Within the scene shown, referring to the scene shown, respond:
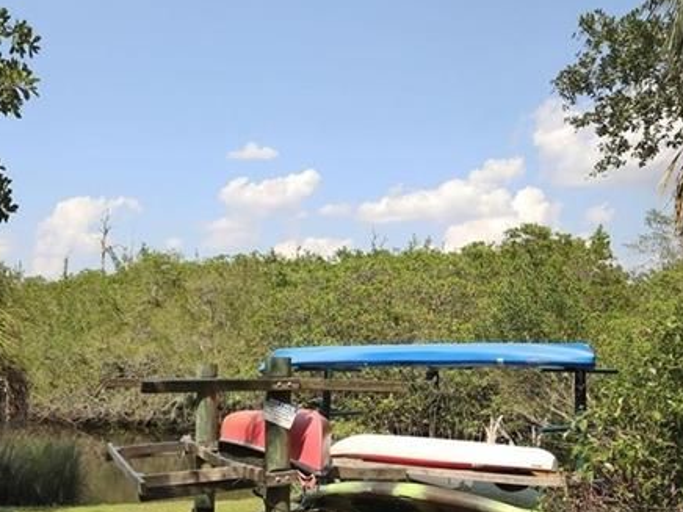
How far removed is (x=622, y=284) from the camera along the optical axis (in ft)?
68.7

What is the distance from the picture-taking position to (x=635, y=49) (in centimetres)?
1417

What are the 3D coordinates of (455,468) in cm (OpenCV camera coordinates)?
(118, 226, 1025)

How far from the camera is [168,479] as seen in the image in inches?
283

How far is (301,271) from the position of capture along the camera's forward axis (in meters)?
25.2

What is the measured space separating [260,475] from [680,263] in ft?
57.8

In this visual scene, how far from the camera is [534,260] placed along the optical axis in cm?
2148

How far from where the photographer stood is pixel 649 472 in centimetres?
600

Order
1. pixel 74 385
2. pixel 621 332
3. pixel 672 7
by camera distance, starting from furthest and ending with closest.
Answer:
pixel 74 385 → pixel 672 7 → pixel 621 332

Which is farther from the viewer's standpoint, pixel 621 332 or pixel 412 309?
pixel 412 309

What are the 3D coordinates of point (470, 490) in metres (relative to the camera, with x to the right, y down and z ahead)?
(1.31, 2.44, 10.05)

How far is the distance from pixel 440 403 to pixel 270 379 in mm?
7646

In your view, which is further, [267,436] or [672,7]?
[672,7]

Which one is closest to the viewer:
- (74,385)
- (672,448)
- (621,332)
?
(672,448)

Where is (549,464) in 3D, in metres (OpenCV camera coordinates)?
(2.03, 2.09, 9.81)

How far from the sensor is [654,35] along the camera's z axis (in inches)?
546

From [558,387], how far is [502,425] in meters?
1.72

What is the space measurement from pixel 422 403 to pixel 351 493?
4.11 m

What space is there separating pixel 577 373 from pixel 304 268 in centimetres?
1533

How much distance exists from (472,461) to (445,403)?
14.1ft

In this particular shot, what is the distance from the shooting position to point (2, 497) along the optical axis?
1278 cm

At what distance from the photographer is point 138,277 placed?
26578 mm
